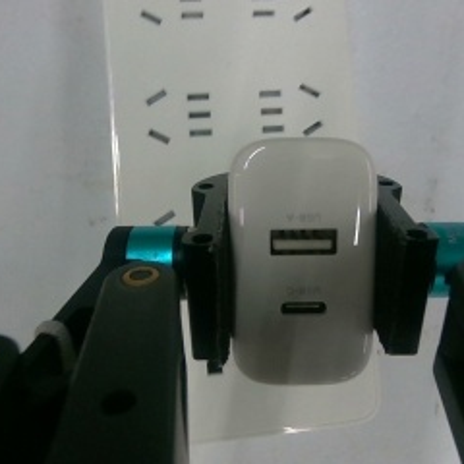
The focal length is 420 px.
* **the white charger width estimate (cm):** 3.1
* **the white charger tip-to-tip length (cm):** 5.7
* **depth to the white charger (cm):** 9.4
